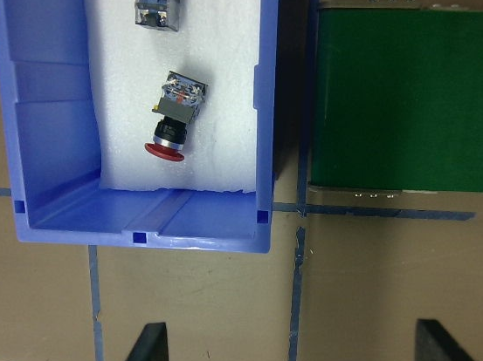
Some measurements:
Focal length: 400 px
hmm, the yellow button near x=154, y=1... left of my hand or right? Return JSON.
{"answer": "left"}
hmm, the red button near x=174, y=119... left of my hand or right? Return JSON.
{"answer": "left"}
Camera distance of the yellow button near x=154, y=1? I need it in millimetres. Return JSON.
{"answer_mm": 340}
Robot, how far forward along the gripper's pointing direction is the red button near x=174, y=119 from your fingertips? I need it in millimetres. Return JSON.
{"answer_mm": 217}
